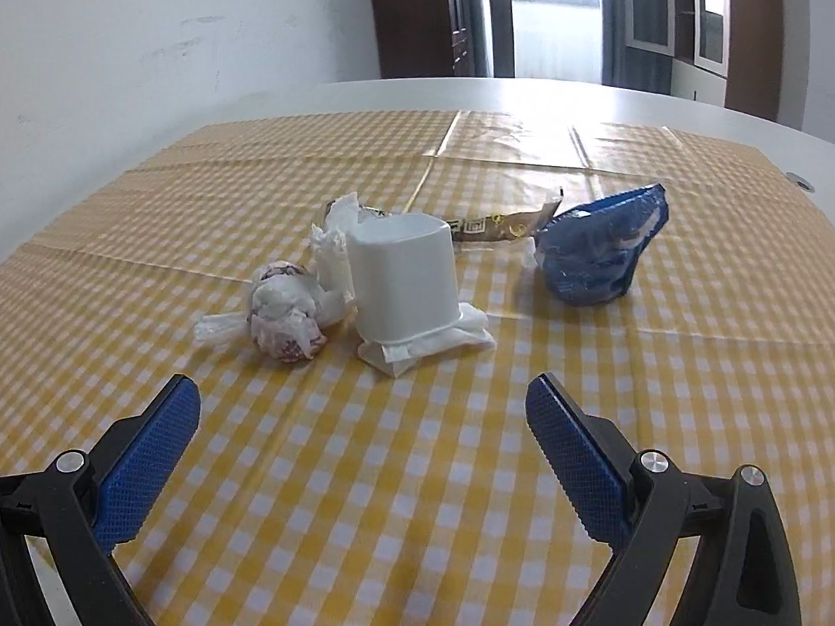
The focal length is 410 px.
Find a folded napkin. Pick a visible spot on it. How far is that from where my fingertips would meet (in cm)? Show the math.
Where the fingertips would meet: pixel (366, 379), depth ≈ 12.9 cm
Folded napkin: pixel (431, 347), depth ≈ 22.9 cm
Forward = object depth - fingertip depth = 22.9 - 12.9 = 10.0 cm
Right of the fingertips ≈ 3.8 cm
Down from the fingertips ≈ 1.0 cm
Straight-line distance = sqrt(forward^2 + right^2 + down^2) = sqrt(10.0^2 + 3.8^2 + 1.0^2) = 10.7 cm
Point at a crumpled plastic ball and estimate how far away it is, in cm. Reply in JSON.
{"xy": [285, 320], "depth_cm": 23.5}
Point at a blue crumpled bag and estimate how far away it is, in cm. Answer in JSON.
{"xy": [598, 250], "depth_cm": 22.2}
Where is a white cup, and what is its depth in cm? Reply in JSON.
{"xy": [404, 277], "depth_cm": 22.2}
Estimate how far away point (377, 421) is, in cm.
20.8
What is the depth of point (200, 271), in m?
0.354
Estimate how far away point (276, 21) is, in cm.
128.8
